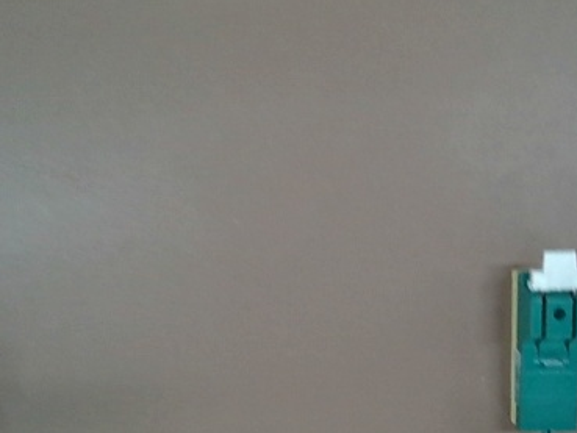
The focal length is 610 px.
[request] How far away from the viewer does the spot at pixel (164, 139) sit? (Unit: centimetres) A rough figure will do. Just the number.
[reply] 49
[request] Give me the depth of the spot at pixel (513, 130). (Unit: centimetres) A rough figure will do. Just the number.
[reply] 46
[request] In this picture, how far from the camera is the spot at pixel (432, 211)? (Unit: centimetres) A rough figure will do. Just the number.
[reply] 46
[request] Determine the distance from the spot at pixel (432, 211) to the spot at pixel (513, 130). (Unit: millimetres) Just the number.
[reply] 89
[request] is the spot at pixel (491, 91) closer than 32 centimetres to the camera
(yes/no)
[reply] No
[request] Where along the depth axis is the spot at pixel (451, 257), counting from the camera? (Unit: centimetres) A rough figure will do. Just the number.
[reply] 46
